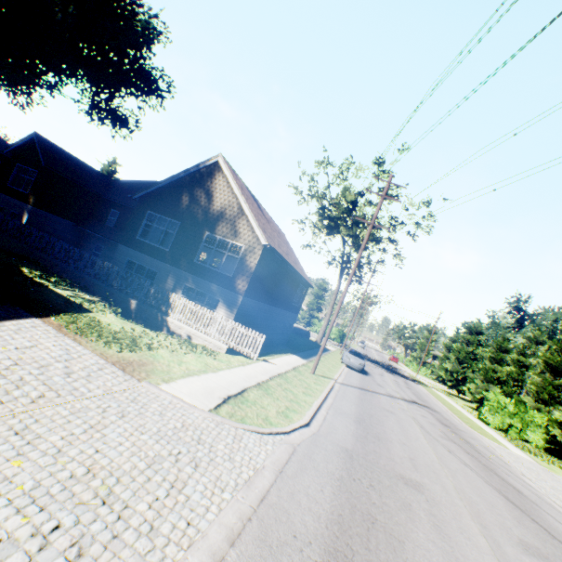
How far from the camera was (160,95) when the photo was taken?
30046 millimetres

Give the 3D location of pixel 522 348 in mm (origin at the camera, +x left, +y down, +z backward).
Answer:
(-37098, 10481, -46159)

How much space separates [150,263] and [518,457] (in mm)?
25032

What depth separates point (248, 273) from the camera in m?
17.6

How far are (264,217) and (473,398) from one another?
1315 inches

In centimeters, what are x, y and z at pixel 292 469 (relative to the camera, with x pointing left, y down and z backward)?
(-22, 379, -593)

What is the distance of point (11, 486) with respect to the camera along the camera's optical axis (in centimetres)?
317

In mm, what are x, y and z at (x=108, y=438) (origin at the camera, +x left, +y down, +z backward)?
(2685, 2455, -4544)

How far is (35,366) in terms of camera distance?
5.81m

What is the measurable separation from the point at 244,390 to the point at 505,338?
127ft

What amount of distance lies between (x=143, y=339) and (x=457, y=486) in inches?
426

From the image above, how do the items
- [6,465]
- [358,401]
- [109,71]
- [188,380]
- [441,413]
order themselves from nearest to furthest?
1. [6,465]
2. [188,380]
3. [358,401]
4. [441,413]
5. [109,71]

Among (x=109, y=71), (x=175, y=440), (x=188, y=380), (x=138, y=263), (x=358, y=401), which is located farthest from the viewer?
(x=109, y=71)

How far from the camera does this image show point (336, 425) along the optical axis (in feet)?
32.0

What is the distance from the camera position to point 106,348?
815cm

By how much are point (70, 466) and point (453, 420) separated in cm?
2428

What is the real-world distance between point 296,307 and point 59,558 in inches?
1094

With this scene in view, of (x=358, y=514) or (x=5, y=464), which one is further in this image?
(x=358, y=514)

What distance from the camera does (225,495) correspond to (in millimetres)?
4407

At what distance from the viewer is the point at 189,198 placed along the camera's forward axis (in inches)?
775

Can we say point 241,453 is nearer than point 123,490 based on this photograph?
No

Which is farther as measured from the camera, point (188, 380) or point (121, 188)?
point (121, 188)

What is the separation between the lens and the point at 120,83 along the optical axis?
29641 mm
